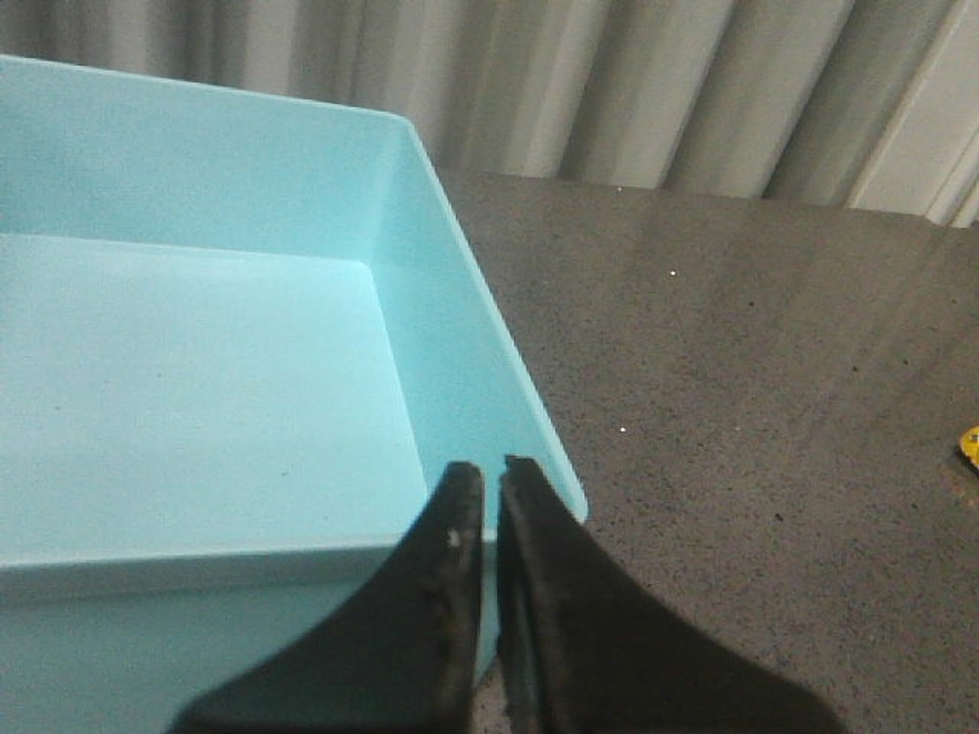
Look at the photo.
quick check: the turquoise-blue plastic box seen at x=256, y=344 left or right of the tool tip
left
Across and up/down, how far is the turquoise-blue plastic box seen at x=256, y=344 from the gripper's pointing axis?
left: 12.1 centimeters; down: 7.4 centimeters
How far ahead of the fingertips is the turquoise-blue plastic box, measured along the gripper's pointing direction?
28.3 centimeters
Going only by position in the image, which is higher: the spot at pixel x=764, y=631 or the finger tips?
the finger tips
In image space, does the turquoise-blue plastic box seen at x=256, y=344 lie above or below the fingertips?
above
